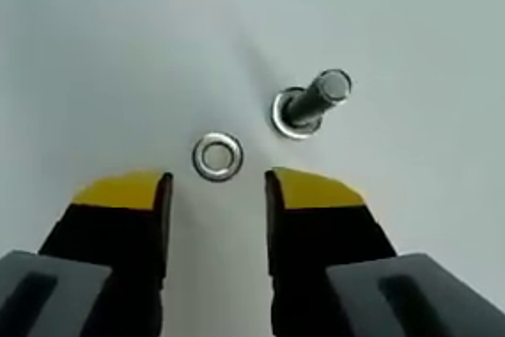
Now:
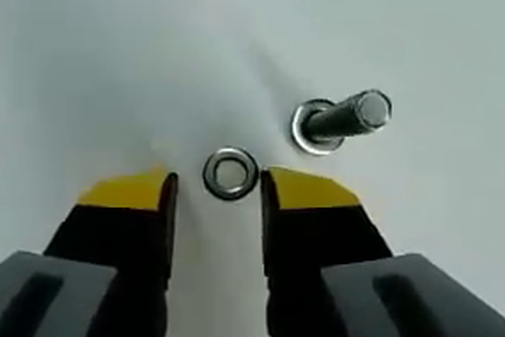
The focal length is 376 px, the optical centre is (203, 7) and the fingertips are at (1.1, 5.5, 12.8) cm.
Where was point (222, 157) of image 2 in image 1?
[210, 142]
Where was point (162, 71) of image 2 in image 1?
[155, 65]
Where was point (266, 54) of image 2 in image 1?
[254, 47]
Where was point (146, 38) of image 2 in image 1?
[141, 34]
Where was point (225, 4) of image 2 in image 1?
[213, 3]
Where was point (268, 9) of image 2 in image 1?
[252, 7]
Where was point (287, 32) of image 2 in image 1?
[270, 27]
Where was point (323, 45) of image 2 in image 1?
[302, 38]
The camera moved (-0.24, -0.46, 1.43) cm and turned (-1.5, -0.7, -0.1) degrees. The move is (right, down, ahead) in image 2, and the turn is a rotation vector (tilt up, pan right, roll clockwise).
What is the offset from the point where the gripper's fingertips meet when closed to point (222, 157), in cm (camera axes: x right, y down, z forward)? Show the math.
Match in image 1: (210, 142)
Lens distortion: too large to triangulate
Depth: about 12.5 cm
Right of the camera: about 0.7 cm
Down from the camera: about 5.3 cm
Offset = (right, down, depth) - fingertips = (0.7, 5.3, 12.5) - (1.1, 5.5, 12.8) = (-0.4, -0.2, -0.3) cm
Between the fingers? yes
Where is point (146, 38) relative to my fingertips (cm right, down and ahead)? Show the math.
Match in image 1: (141, 34)
Lens distortion: small
Corrected for the turn = (141, 34) rotated by (1.5, 0.7, 0.1) degrees = (146, 24)
Disparity in y = 24 - 38 = -14 px
Pixels from centre = 24 - 7 = 17 px
Depth = (focal length * move down - pixels from centre * move ahead) / disparity = (376 * (-0.46) - 17 * 1.43) / (-14) = (-172.96 - 24.31) / (-14) = -197.27 / (-14) = 14.1 cm
Right of the camera = (x - centre x) * depth / focal length = (146 - 203) * 14.1 / 376 = -2.1 cm
Down from the camera = (y - centre y) * depth / focal length = (38 - 7) * 14.1 / 376 = 1.2 cm
Offset = (right, down, depth) - fingertips = (-2.1, 1.2, 14.1) - (1.1, 5.5, 12.8) = (-3.2, -4.3, 1.3) cm
Between the fingers? no
